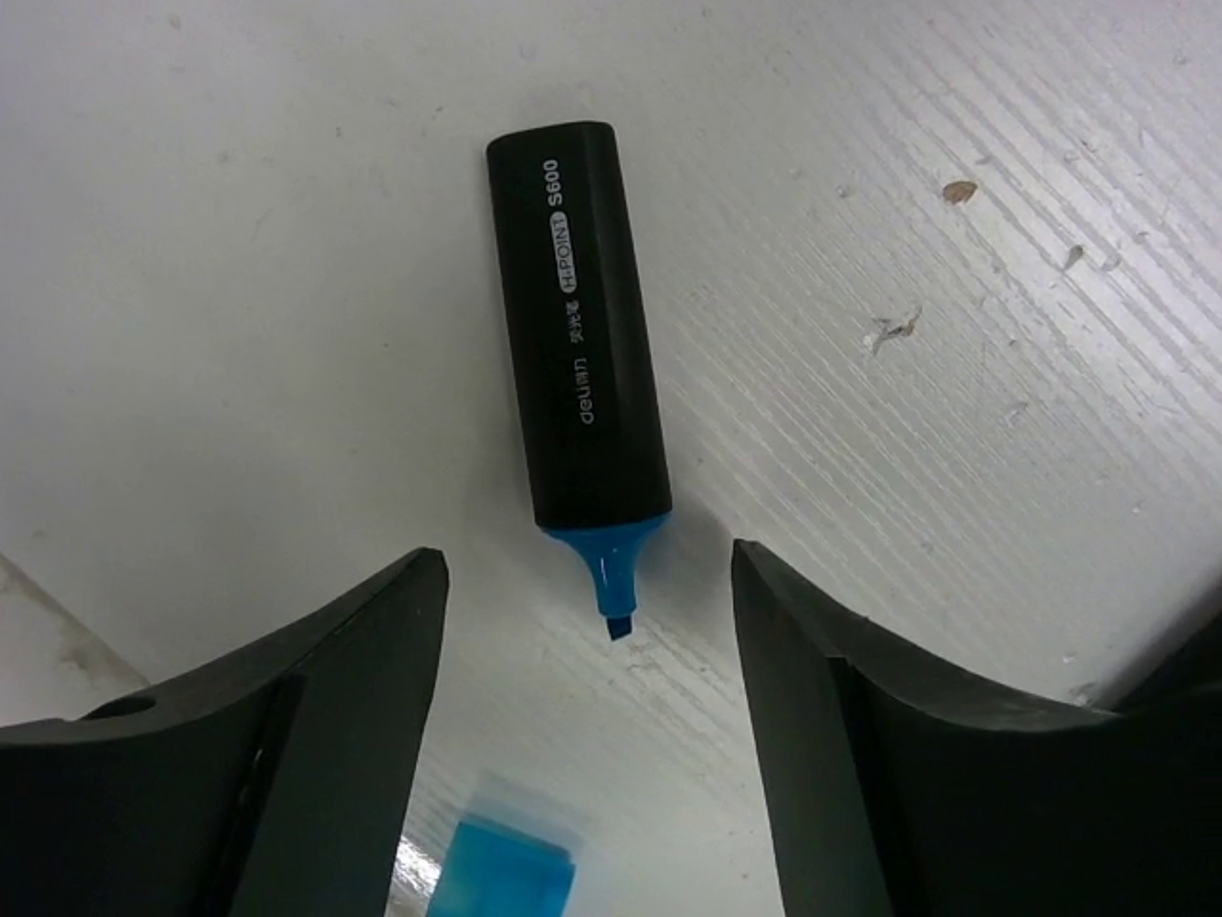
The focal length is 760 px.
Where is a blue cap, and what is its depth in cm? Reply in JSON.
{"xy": [499, 874], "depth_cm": 17.8}
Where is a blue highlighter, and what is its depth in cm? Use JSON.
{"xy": [575, 310], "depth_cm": 13.7}
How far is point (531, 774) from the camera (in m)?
0.179
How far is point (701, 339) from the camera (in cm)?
14.9
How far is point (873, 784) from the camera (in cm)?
6.9
